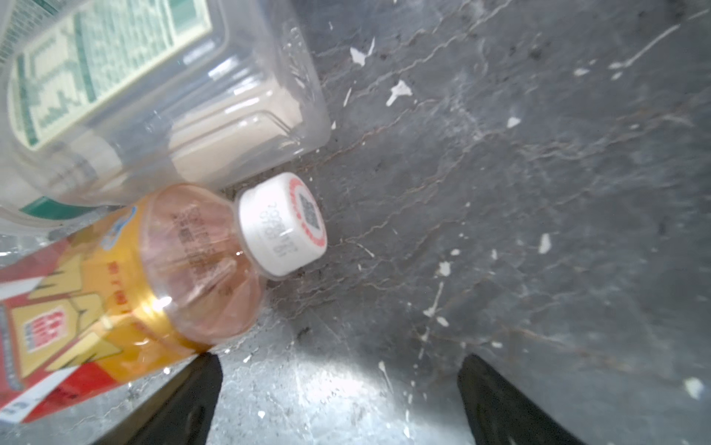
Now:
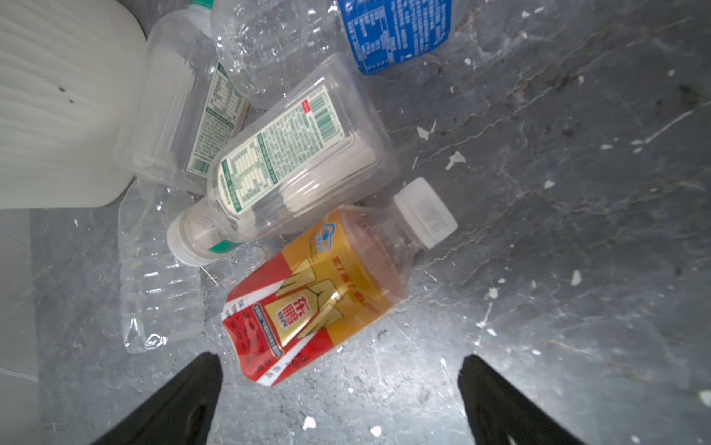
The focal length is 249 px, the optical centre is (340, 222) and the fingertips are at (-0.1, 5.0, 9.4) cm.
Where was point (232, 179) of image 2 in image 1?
[27, 87]
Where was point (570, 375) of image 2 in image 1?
[538, 371]
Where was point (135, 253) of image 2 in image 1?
out of view
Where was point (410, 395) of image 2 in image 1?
[339, 414]
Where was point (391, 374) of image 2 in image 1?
[314, 388]
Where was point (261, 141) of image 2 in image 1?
[78, 25]
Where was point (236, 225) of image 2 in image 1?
[33, 167]
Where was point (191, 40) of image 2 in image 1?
out of view
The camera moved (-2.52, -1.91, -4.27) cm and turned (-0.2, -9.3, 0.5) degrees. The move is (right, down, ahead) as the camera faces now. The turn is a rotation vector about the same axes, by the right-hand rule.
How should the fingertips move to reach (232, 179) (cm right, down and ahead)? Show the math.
In image 1: (27, 87)
Lens distortion: small
Without the rotation = (27, 87) rotated by (0.2, 9.3, -0.5) degrees = (113, 110)
Disparity in x = 113 - 232 = -119 px
Pixels from centre = 113 - 340 = -227 px
Depth = (focal length * move right - pixels from centre * move ahead) / disparity = (249 * (-2.52) - (-227) * (-4.27)) / (-119) = (-627.48 - 969.29) / (-119) = -1596.77 / (-119) = 13.4 cm
Right of the camera = (x - centre x) * depth / focal length = (232 - 340) * 13.4 / 249 = -5.8 cm
Down from the camera = (y - centre y) * depth / focal length = (179 - 222) * 13.4 / 249 = -2.3 cm
From the fingertips = (right, down, depth) - fingertips = (-5.8, -2.3, 13.4) - (-0.1, 5.0, 9.4) = (-5.7, -7.3, 4.0) cm
Between the fingers? no
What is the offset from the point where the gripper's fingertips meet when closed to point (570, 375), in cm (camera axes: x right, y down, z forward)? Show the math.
In image 1: (538, 371)
Lens distortion: small
Without the rotation = (538, 371) rotated by (0.2, 9.3, -0.5) degrees = (616, 392)
Disparity in x = 616 - 570 = 46 px
Pixels from centre = 616 - 340 = 276 px
Depth = (focal length * move right - pixels from centre * move ahead) / disparity = (249 * (-2.52) - 276 * (-4.27)) / 46 = (-627.48 - (-1178.52)) / 46 = 551.04 / 46 = 12.0 cm
Right of the camera: about 11.2 cm
Down from the camera: about 6.9 cm
From the fingertips = (right, down, depth) - fingertips = (11.2, 6.9, 12.0) - (-0.1, 5.0, 9.4) = (11.3, 1.9, 2.6) cm
Between the fingers? no
